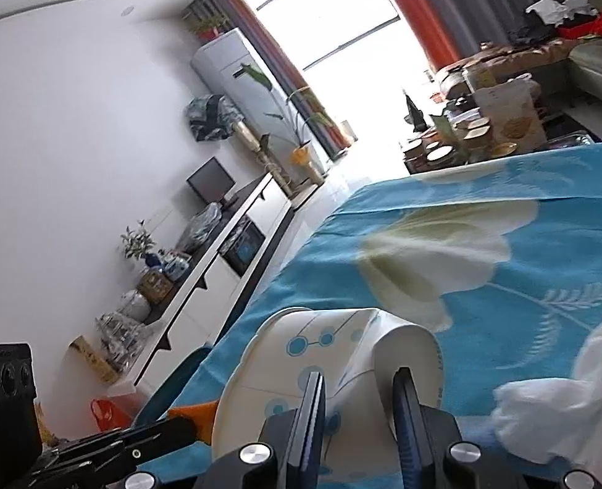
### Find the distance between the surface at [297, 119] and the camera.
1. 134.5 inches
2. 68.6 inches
1

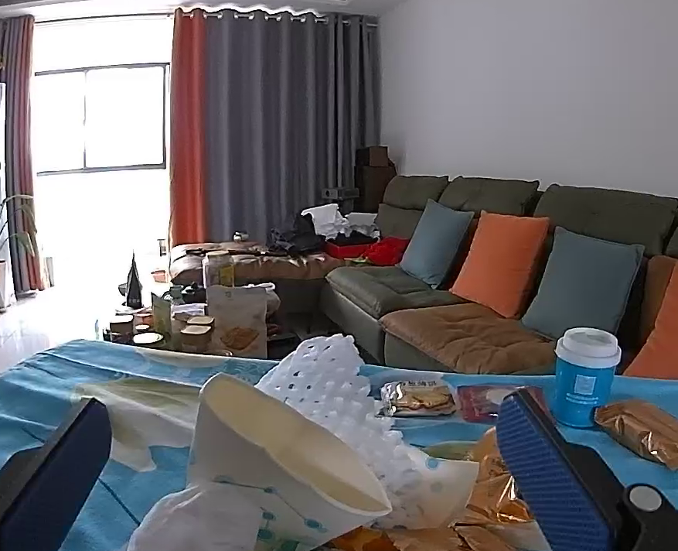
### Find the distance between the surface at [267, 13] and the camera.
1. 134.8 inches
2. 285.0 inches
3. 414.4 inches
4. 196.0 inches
1

